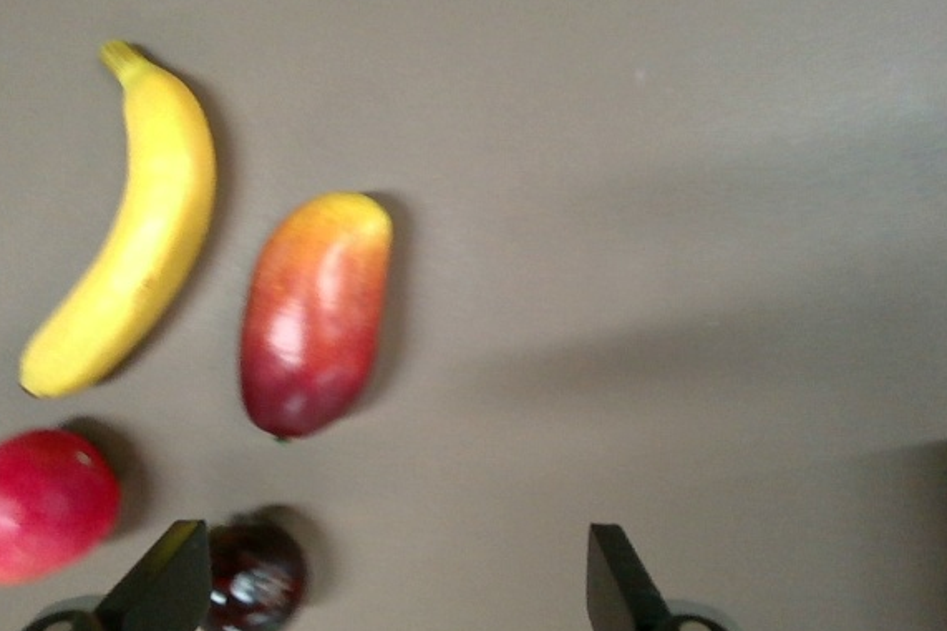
Measuring distance in pixels from the image's bottom edge, which of the dark fruit at [257, 563] or the banana is closer? -> The dark fruit
To centre the dark fruit at [257, 563], which direction would be productive to pan, left or right? -> Left
To avoid crossing, the arm entering from the image's right edge should take which object, the apple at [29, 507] or the dark fruit at [257, 563]? -> The dark fruit
To nudge the banana with the gripper, which way should the gripper head, right or left, from the camera's view? -> Left
Would pushing the apple toward the gripper mean moving it rightward in the camera's view? -> Yes
